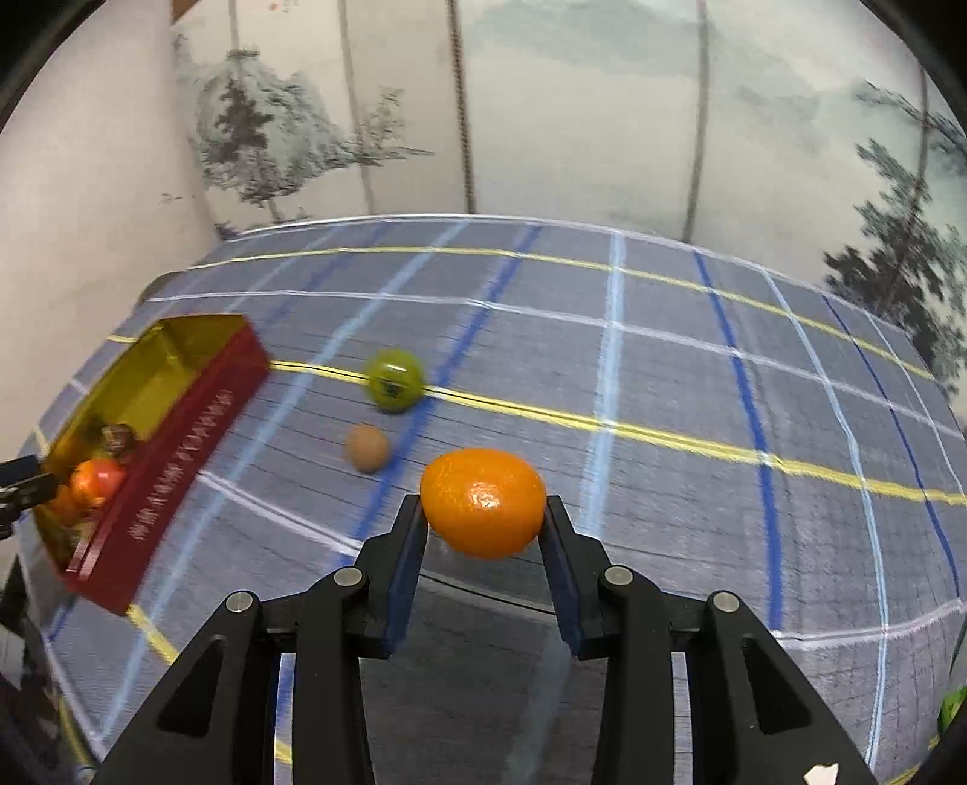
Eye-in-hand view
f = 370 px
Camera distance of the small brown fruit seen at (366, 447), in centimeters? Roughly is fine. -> 18 cm
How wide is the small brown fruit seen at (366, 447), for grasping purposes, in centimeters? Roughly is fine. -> 2 cm
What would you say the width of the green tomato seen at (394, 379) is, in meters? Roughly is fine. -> 0.03 m
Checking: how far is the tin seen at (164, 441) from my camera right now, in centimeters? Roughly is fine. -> 16 cm
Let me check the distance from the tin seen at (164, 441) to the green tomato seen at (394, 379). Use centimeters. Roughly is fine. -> 15 cm
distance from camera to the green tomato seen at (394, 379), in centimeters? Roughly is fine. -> 20 cm
